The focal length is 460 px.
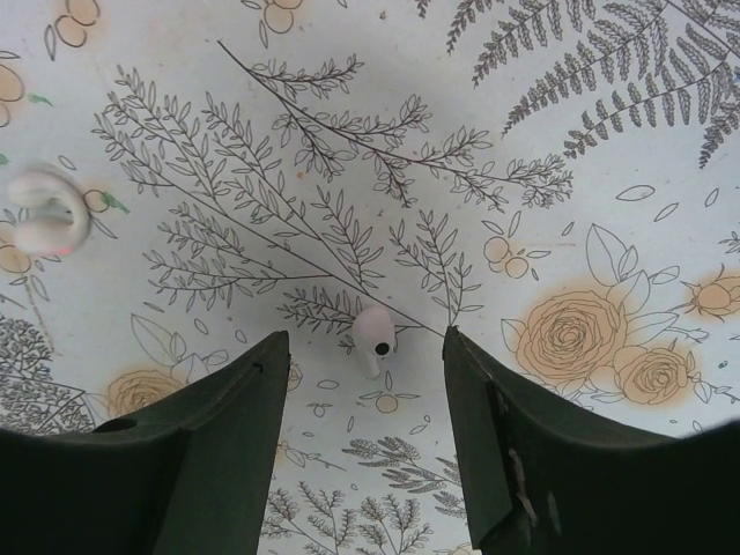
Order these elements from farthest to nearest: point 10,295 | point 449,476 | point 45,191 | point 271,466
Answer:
1. point 449,476
2. point 10,295
3. point 45,191
4. point 271,466

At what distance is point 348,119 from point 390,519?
0.588ft

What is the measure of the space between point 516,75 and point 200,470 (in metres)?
0.136

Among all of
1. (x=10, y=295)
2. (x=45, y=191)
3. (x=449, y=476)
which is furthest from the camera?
(x=449, y=476)

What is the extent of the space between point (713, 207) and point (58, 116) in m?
0.221

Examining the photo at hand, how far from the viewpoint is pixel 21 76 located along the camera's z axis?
141 millimetres

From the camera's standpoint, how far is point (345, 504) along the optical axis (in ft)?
0.692

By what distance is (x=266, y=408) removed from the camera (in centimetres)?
11.5

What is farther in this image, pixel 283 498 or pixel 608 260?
pixel 283 498

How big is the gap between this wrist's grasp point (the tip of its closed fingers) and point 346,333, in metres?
0.027

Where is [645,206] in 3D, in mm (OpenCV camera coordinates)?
(95, -26, 155)

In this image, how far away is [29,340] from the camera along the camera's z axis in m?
0.178

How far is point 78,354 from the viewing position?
180mm

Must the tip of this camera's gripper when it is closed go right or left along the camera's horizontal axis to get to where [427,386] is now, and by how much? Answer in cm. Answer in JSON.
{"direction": "right", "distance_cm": 2.4}

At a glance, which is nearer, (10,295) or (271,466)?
(271,466)

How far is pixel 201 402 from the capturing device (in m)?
0.086

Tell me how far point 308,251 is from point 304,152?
3.4 centimetres

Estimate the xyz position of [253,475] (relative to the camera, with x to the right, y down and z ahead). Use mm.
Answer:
(-27, 44, 104)

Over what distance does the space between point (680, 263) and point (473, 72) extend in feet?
0.333

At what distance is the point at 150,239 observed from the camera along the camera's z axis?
0.161 m

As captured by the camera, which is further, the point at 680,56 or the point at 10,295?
the point at 10,295

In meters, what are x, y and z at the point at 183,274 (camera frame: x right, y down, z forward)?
(-0.069, -0.003, 0.167)

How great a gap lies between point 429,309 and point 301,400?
0.066m

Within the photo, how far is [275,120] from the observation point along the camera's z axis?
5.72 inches

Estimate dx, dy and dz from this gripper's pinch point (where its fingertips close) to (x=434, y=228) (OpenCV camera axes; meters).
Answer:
(0.024, -0.038, 0.009)

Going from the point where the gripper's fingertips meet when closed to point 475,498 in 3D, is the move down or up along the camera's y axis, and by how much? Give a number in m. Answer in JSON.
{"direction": "down", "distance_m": 0.031}

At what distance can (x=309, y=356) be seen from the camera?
180 mm
